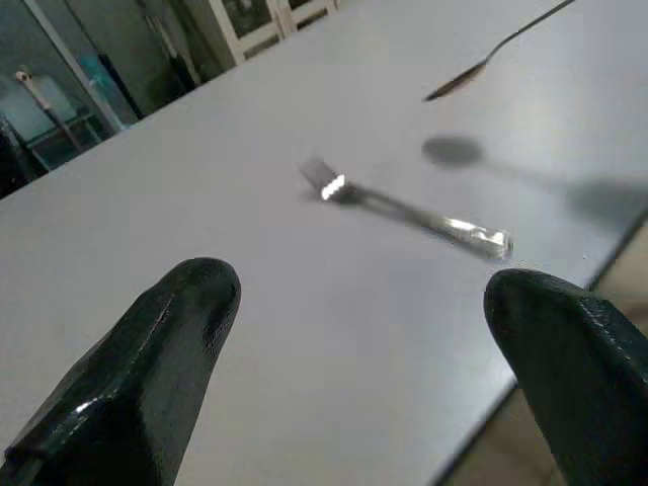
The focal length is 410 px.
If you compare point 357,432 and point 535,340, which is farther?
point 357,432

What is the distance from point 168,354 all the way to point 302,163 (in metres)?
0.355

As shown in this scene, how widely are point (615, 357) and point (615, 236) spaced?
0.215 meters

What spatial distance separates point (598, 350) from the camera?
0.065 m

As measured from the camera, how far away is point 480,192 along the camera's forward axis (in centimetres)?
29.8

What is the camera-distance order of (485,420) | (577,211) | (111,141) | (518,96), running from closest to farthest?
1. (485,420)
2. (577,211)
3. (518,96)
4. (111,141)

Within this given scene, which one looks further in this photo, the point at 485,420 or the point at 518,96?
the point at 518,96

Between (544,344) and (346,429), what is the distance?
14.5 cm

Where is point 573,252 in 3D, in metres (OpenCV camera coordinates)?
(0.141, 0.005, 0.239)

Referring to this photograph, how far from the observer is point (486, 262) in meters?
0.251

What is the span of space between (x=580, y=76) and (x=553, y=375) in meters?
0.385

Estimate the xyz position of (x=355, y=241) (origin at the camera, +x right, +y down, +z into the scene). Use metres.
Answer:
(0.019, -0.002, 0.300)

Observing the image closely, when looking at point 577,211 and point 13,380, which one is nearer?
point 577,211

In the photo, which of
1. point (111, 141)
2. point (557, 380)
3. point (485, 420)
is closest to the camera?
point (557, 380)

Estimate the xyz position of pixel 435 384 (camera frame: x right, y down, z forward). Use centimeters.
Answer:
(5.3, 7.0, 20.5)

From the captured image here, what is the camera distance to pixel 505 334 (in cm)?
9.5

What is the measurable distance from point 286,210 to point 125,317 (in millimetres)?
290

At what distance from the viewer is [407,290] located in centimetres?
25.3

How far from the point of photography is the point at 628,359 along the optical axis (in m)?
0.061

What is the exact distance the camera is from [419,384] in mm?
208

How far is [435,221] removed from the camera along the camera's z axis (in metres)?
0.291

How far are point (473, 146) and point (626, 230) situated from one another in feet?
0.451

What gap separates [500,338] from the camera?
0.098m
